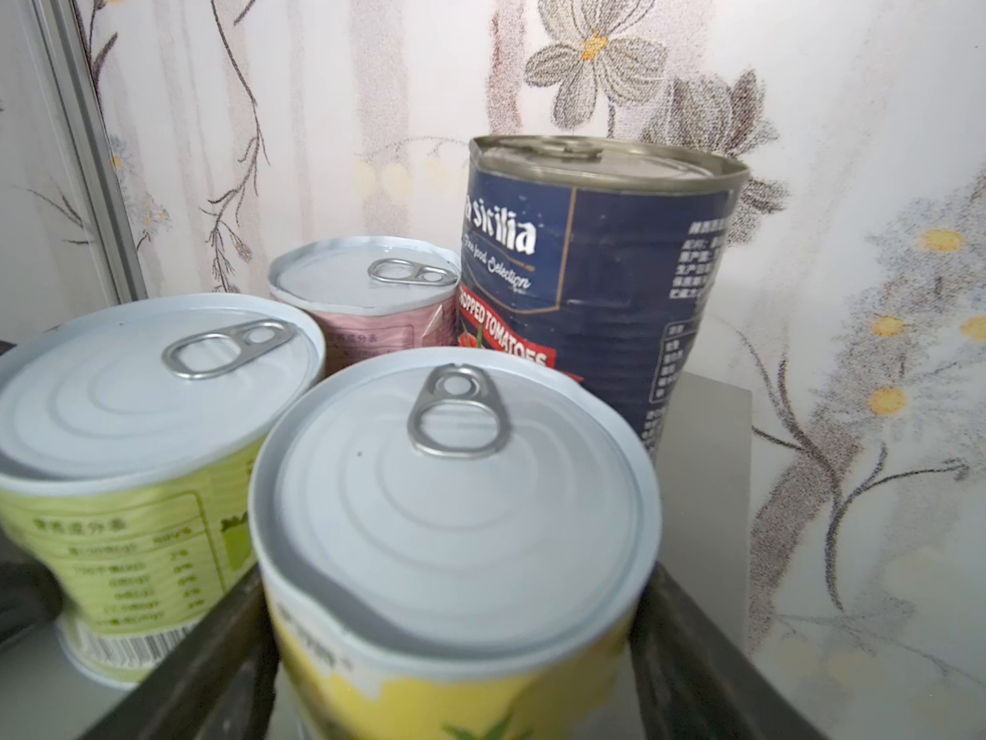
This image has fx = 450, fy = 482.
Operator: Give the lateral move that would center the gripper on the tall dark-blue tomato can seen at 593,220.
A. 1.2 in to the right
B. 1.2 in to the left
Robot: A
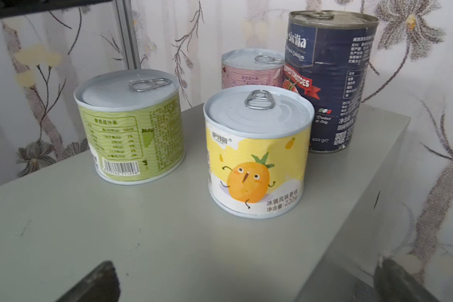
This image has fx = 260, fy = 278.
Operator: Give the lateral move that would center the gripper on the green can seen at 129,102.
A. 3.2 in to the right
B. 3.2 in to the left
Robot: B
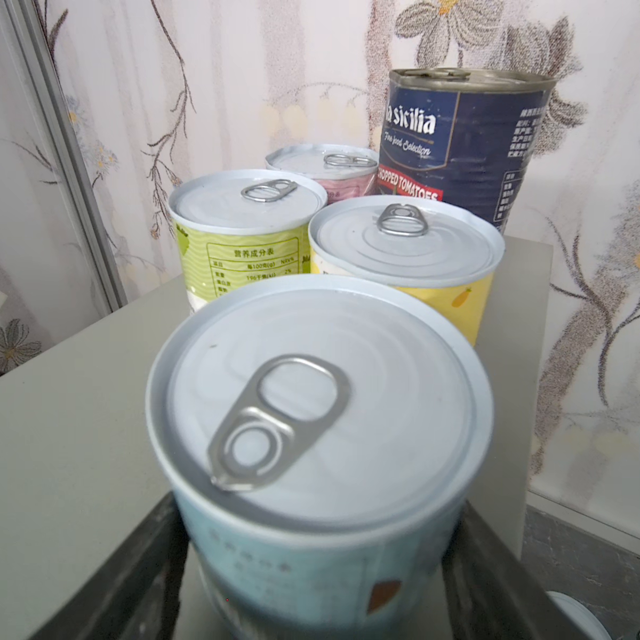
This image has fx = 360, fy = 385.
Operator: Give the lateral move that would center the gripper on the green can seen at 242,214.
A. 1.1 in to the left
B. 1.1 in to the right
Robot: A
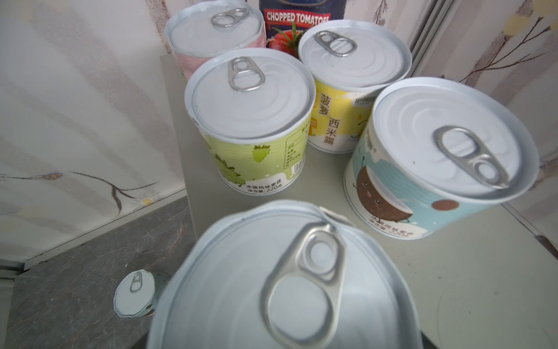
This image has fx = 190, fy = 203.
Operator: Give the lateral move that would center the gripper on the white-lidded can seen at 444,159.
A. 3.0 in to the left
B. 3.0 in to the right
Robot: B
